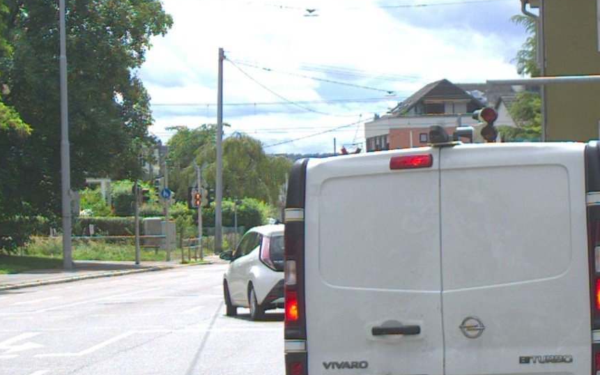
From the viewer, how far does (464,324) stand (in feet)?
40.1

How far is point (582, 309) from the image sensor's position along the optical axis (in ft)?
39.6

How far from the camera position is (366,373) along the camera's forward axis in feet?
40.6

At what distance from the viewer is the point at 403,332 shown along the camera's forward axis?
1233 cm

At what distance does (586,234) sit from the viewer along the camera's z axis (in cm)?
1214

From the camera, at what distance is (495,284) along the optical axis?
12200 mm

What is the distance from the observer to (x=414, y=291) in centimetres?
1232
